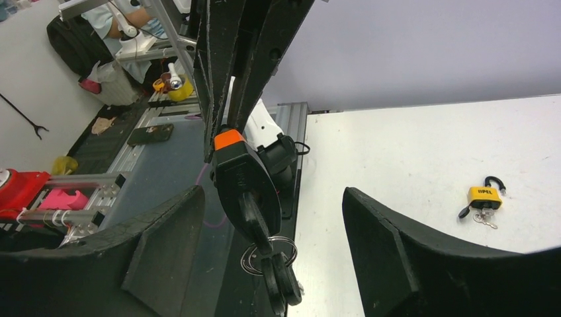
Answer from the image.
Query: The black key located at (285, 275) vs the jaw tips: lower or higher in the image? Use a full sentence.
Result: In the image, the black key located at (285, 275) appears lower than the jaw tips.
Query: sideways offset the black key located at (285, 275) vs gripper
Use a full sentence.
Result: The lateral shift required before the jaws line up with the black key located at (285, 275) is 0.6 cm right.
